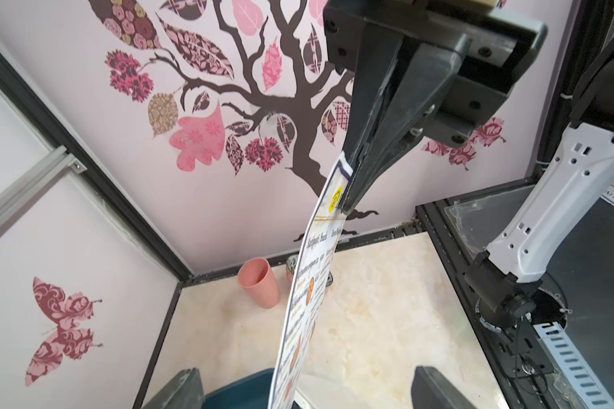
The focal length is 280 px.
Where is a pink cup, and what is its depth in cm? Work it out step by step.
Position in the image: (266, 288)
Endpoints: (248, 261), (270, 307)
Span in the image = sqrt((270 - 248)^2 + (307 - 261)^2) = 51 px
Physical span: about 11.5 cm
Distance = focal length * physical span / span in the image = 280 * 11.5 / 51 = 63.1 cm
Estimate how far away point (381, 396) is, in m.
0.48
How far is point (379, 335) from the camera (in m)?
0.56
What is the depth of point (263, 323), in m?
0.66
